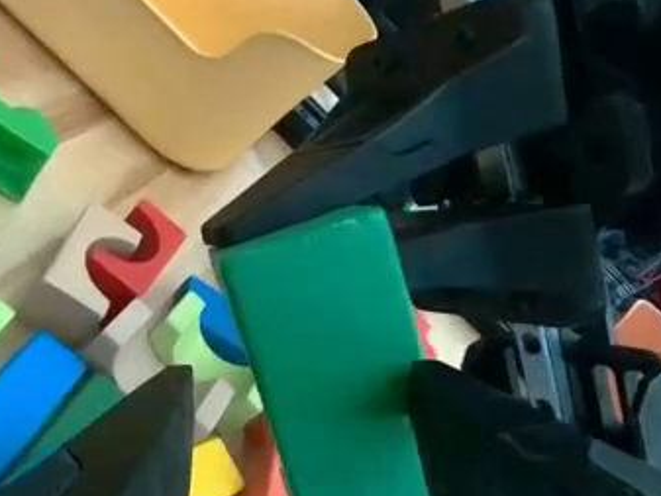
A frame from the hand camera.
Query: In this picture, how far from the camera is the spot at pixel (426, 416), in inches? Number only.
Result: 3.9
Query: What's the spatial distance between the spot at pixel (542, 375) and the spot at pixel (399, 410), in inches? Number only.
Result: 3.2
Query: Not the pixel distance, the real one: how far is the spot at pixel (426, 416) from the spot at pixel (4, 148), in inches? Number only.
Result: 10.0
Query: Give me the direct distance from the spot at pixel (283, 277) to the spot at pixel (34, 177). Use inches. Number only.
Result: 8.8
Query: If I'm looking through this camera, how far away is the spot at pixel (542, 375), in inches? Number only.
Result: 7.1
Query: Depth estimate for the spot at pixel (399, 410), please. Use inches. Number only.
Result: 4.5
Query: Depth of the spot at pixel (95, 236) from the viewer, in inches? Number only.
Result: 10.7
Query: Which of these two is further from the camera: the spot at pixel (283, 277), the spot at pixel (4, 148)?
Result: spot at pixel (4, 148)
